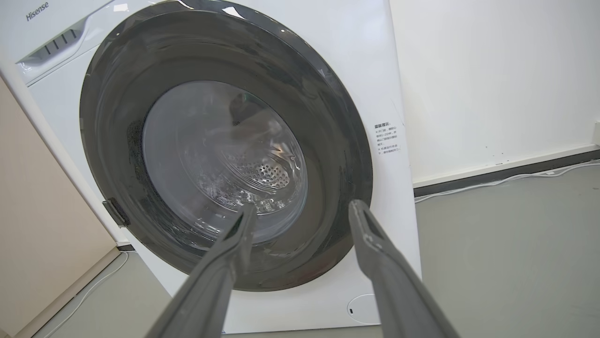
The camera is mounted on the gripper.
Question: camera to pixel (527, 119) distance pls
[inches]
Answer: 30.4 in.

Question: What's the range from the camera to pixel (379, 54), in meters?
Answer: 0.258 m.

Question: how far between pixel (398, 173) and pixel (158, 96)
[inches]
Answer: 14.4 in.

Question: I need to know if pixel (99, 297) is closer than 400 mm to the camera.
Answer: Nope.

